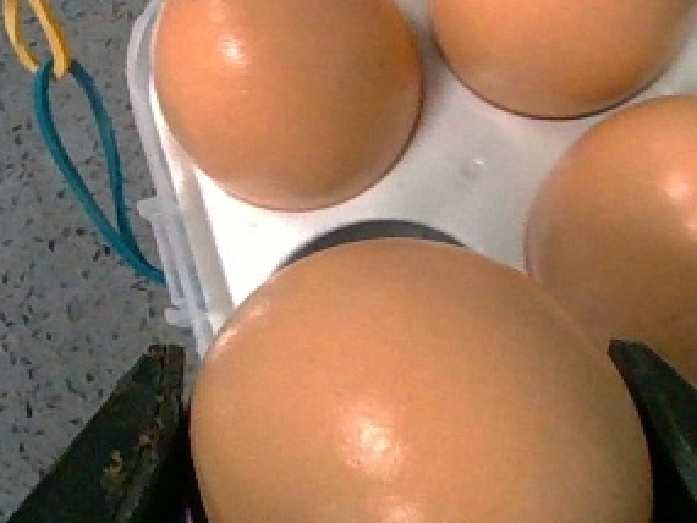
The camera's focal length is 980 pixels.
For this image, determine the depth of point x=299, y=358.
82mm.

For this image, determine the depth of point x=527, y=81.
141mm.

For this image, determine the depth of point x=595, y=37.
134mm.

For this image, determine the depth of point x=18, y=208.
190mm.

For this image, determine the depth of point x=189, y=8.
132mm.

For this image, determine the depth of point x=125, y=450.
83mm.

